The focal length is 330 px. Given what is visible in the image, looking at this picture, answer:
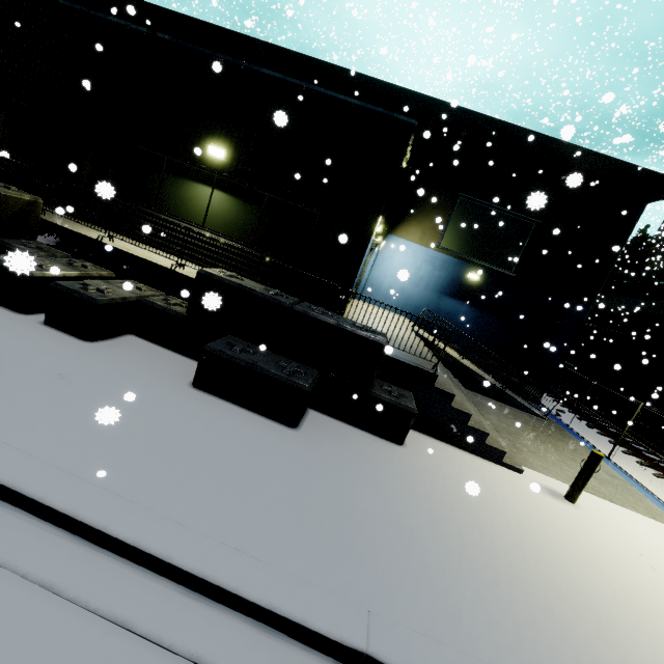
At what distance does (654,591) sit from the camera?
4.95m

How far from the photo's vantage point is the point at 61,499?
9.93 ft

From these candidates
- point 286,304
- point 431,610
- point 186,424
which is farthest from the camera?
point 286,304

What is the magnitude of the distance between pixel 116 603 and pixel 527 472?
7.85 metres

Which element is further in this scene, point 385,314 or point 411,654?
point 385,314

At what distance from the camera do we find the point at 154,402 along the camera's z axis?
4.96 meters

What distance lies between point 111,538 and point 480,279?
1657 cm

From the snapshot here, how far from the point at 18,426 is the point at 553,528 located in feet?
25.6

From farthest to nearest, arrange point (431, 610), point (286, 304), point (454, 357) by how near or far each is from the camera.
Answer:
point (454, 357) → point (286, 304) → point (431, 610)

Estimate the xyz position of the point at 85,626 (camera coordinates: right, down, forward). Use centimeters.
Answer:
(-185, 221, 249)

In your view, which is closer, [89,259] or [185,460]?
[185,460]

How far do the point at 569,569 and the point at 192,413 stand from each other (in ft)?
19.4

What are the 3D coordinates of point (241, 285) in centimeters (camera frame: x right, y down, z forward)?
(-175, -89, 641)

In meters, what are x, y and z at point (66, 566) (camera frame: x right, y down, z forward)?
(-2.18, 1.94, 2.74)

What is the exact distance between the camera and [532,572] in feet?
14.4

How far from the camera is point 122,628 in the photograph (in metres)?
2.56

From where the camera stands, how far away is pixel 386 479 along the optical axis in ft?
17.1

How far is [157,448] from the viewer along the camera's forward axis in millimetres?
4074

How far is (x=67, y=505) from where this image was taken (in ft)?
9.82

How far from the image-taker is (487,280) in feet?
52.5

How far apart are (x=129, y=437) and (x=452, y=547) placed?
433cm

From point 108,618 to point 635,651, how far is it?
5.49 meters
